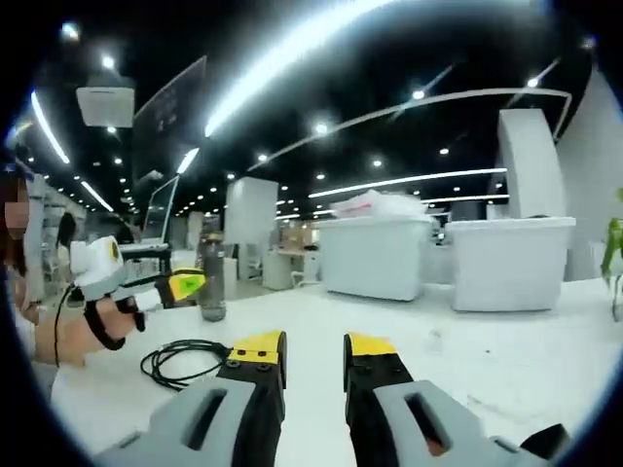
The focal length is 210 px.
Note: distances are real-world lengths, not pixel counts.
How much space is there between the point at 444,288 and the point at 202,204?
5775mm

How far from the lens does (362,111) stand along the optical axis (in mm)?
2716

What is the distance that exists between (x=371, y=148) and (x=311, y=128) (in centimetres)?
131.3

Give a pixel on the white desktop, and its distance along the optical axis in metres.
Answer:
(468, 356), 0.233 metres

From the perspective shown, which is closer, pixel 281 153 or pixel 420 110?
pixel 420 110

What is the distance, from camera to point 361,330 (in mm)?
418

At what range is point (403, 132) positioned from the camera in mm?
3148

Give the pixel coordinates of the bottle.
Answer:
[213, 281]

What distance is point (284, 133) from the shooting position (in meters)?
3.439

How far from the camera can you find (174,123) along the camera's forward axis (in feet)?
1.810

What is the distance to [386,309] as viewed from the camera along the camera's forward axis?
0.549 meters

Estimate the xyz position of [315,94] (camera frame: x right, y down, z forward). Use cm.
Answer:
(-6.6, -198.2, 244.5)

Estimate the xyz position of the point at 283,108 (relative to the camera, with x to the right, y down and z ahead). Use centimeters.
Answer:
(-57.4, -196.5, 275.3)

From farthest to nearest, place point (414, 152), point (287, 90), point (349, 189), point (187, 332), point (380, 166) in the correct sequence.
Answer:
point (349, 189), point (380, 166), point (414, 152), point (287, 90), point (187, 332)

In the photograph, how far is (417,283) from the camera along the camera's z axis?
0.597 m

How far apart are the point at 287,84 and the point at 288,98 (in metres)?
0.311

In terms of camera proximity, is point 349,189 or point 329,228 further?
point 349,189

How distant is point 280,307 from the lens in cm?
59.1

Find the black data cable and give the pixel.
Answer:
[180, 360]

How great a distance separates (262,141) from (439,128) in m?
3.338
